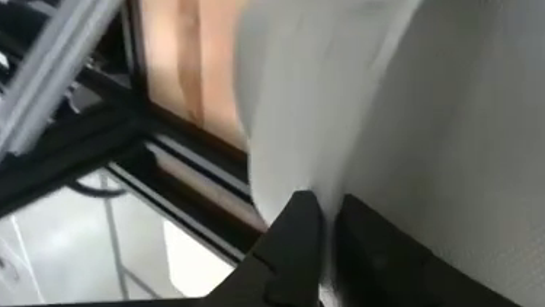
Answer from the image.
the point at [462, 92] distance to camera - 14.3cm
the point at [305, 210] distance from lens - 9.5cm
line length the point at [194, 152] to the point at [510, 95] - 18.2cm
the point at [194, 152] depth beyond the point at [510, 95] - 14.0cm
the point at [327, 76] to the point at [462, 92] dist - 5.3cm
